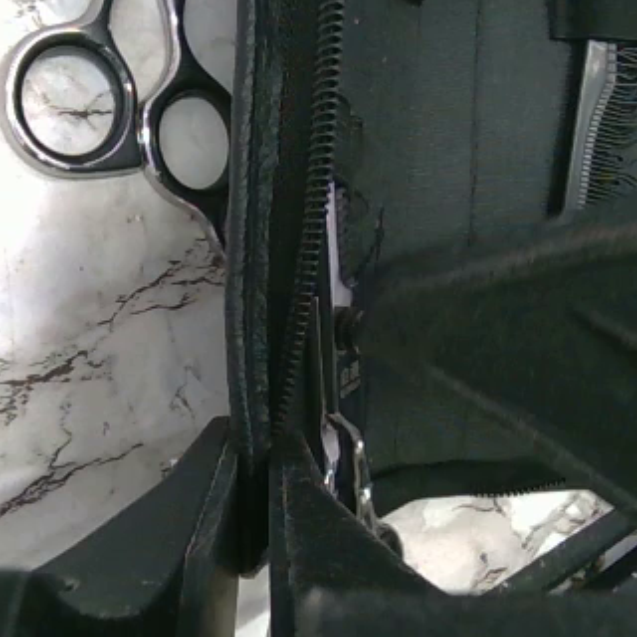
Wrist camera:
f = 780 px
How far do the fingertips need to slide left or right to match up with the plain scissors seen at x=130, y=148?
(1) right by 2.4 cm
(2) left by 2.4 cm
2
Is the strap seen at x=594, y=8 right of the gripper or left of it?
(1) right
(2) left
1
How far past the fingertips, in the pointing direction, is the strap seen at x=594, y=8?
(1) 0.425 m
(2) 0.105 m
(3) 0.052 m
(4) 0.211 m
2
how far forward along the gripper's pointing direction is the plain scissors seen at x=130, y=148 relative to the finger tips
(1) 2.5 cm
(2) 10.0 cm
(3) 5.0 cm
3
